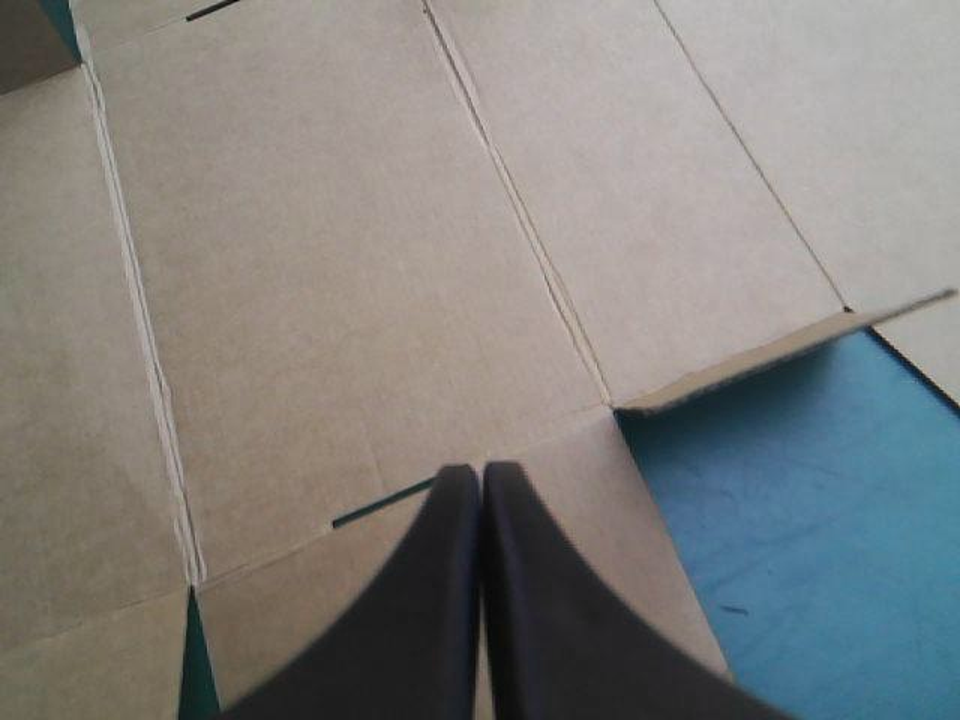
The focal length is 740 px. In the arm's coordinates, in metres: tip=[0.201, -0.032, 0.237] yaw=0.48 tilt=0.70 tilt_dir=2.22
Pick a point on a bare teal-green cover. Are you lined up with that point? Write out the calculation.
Bare teal-green cover: at (810, 512)
Where the gripper would land if lowered vertically: (544, 549)
Offset right in the picture ≈ 0.097 m
Offset up in the picture ≈ 0.011 m
Picture right, in the arm's axes = (cos(yaw), sin(yaw)) = (cos(0.48), sin(0.48)) = (0.887, 0.462)
Picture up, in the arm's axes = (-sin(yaw), cos(yaw)) = (-0.462, 0.887)
Move = offset right * picture right + offset up * picture up = 0.097 * (0.887, 0.462) + 0.011 * (-0.462, 0.887) = (0.081, 0.055) m
New position = tip + move = (0.201, -0.032) + (0.081, 0.055) = (0.282, 0.023) m
Distance to move = sqrt(0.081^2 + 0.055^2) = 0.098 m
Lined up (within 0.02 m)? 0.098 >= 0.02, so no
